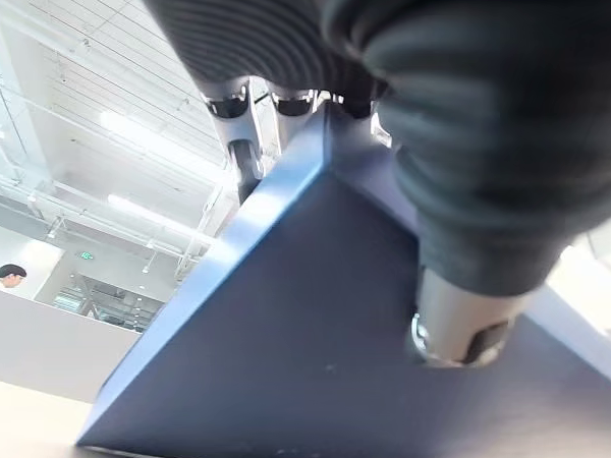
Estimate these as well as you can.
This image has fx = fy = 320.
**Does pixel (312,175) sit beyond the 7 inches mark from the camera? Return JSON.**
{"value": false}

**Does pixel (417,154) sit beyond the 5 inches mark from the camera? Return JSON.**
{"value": false}

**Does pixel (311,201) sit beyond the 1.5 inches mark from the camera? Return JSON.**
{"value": true}

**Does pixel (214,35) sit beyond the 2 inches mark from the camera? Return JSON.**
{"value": true}

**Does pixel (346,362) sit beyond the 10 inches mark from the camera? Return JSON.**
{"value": false}

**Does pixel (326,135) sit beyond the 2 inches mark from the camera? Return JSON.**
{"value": true}

